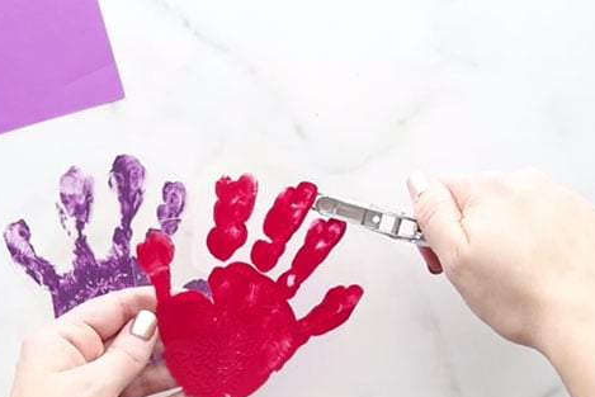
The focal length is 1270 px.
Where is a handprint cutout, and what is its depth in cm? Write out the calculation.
Location: (244, 296)
Edge pixels: (185, 392), (312, 184)
Size in the image = √((312 - 185)² + (392 - 184)²) = 244 px
Physical size ≈ 12.6 cm
Depth = focal length · physical size / size in the image = 1270 · 12.6 / 244 = 65.6 cm
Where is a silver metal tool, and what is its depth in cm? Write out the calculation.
Location: (371, 218)
Edge pixels: (316, 201), (424, 236)
Size in the image = √((424 - 316)² + (236 - 201)²) = 114 px
Physical size ≈ 5.8 cm
Depth = focal length · physical size / size in the image = 1270 · 5.8 / 114 = 64.6 cm
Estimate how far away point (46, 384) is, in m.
0.596
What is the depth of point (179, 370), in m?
0.656
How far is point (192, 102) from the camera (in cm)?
70.9
